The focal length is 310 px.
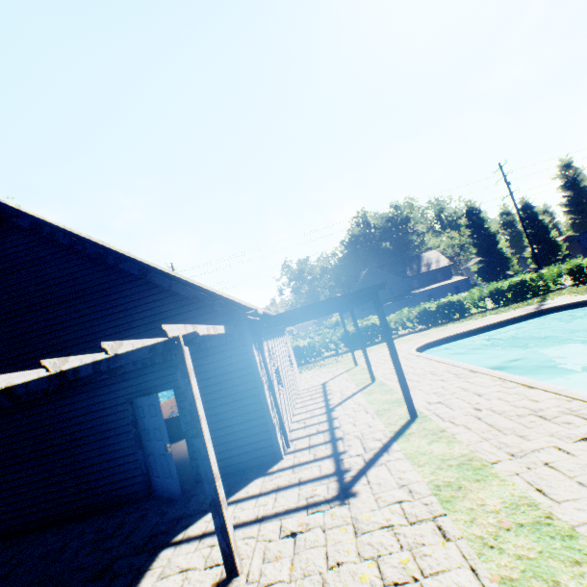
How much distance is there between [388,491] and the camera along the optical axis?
4.52m

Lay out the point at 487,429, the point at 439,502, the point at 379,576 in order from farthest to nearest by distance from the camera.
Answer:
the point at 487,429 → the point at 439,502 → the point at 379,576

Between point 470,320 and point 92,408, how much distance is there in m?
22.3

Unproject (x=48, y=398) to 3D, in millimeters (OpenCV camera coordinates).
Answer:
(-5871, 2541, 7358)

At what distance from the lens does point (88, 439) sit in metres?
7.19

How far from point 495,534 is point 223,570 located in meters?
3.26

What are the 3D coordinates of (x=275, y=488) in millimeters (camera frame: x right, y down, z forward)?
(-328, 3603, 5614)

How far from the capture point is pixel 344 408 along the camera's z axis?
935 centimetres

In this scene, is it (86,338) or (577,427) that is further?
(86,338)

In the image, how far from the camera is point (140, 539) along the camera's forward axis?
5.23 metres

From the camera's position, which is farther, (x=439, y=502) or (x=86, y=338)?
(x=86, y=338)

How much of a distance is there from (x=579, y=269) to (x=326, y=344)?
21.1m

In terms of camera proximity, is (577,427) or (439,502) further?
(577,427)

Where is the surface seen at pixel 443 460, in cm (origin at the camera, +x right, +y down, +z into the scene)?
(242, 271, 493)

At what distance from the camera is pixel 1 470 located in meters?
7.24

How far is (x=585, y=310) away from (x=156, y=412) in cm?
2070

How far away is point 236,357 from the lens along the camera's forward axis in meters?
7.18

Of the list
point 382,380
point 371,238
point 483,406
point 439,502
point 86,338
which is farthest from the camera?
point 371,238

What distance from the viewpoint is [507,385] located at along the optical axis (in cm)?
734

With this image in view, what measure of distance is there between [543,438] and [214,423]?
6.20m

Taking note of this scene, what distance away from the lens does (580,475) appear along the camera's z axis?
12.1 ft

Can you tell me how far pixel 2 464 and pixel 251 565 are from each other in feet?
23.8

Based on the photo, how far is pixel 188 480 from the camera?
23.7 feet
